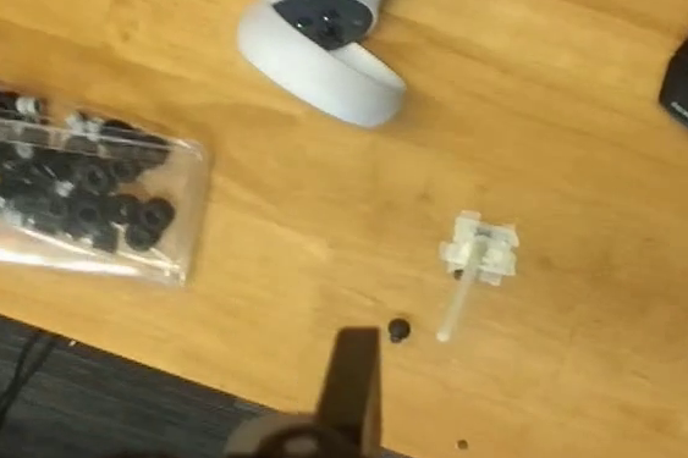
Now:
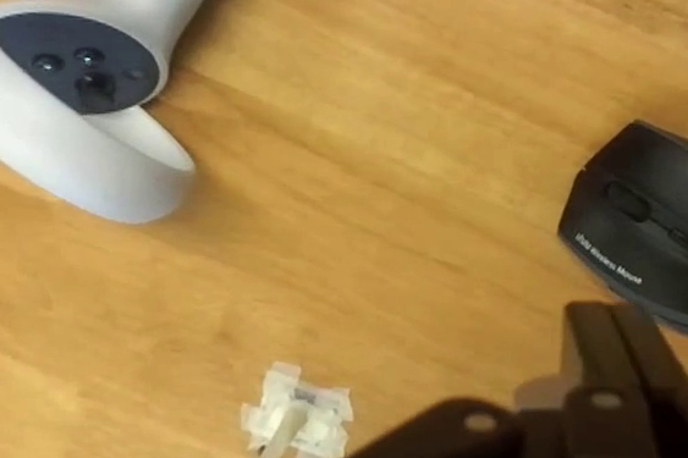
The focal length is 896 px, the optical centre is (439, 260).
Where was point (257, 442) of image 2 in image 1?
[453, 267]
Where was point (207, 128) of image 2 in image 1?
[402, 53]
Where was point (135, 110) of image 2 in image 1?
[353, 46]
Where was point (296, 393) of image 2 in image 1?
[478, 231]
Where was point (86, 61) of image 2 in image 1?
[325, 19]
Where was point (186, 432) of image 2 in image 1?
[403, 266]
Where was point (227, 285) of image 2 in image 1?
[425, 161]
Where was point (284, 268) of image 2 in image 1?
[464, 145]
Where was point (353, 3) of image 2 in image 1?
out of view
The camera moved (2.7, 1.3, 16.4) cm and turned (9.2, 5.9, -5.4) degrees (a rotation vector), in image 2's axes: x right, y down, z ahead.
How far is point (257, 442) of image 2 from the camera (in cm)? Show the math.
Match in image 1: (453, 267)
Lens distortion: small
With the camera's turn undone = (453, 267) rotated by (-9.2, -5.9, 5.4) degrees = (352, 409)
Disparity in x = 352 - 257 = 95 px
Pixels from centre = 352 - 439 = -87 px
Depth = (focal length * move right - pixels from centre * move ahead) / disparity = (896 * 2.7 - (-87) * 16.4) / 95 = (2419.2 - (-1426.8)) / 95 = 3846 / 95 = 40.5 cm
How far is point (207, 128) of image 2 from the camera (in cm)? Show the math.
Match in image 1: (402, 53)
Lens distortion: small
With the camera's turn undone = (402, 53) rotated by (-9.2, -5.9, 5.4) degrees = (324, 192)
Disparity in x = 324 - 207 = 117 px
Pixels from centre = 324 - 439 = -115 px
Depth = (focal length * move right - pixels from centre * move ahead) / disparity = (896 * 2.7 - (-115) * 16.4) / 117 = (2419.2 - (-1886)) / 117 = 4305.2 / 117 = 36.8 cm
